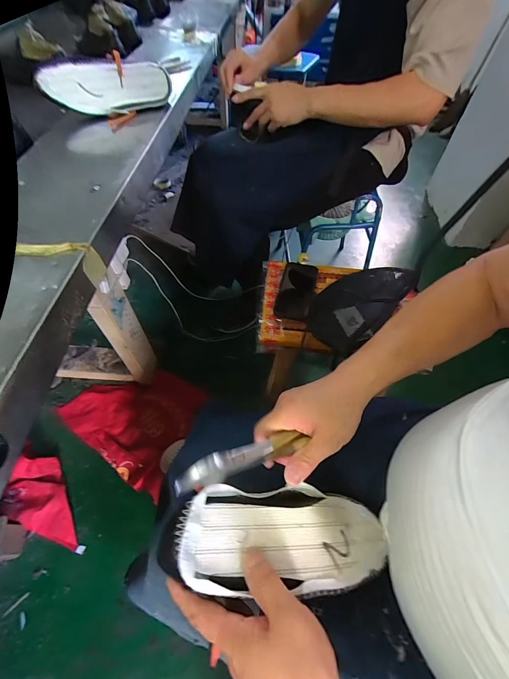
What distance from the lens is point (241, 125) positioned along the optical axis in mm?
771

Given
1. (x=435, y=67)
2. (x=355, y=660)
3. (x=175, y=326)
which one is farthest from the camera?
(x=175, y=326)

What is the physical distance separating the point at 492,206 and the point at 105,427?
1681 millimetres

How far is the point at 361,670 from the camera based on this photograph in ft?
0.913

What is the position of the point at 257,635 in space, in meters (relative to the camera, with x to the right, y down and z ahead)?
(0.002, 0.222, 0.226)

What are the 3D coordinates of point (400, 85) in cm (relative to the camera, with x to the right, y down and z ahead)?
(29.0, -50.4, 59.7)

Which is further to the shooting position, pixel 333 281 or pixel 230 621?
pixel 333 281

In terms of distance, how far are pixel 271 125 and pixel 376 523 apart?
2.674 feet

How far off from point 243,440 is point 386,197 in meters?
1.541

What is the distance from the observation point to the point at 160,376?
3.276 feet

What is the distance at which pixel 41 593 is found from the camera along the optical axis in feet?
2.324

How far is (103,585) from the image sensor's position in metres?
0.729

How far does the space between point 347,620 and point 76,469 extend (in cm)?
83.5

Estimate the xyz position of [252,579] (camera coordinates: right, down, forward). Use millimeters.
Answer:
(-2, 204, 256)

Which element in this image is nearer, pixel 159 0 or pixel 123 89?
pixel 123 89

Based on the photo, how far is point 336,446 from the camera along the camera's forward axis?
30.1cm

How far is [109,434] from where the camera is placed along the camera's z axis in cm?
91.3

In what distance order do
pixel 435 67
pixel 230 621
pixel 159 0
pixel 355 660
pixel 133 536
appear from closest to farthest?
1. pixel 230 621
2. pixel 355 660
3. pixel 435 67
4. pixel 133 536
5. pixel 159 0

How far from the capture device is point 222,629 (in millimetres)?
237

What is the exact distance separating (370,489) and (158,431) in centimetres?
70.8

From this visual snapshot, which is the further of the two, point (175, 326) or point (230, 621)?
point (175, 326)

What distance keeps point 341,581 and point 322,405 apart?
0.167m

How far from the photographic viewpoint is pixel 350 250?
4.439 ft
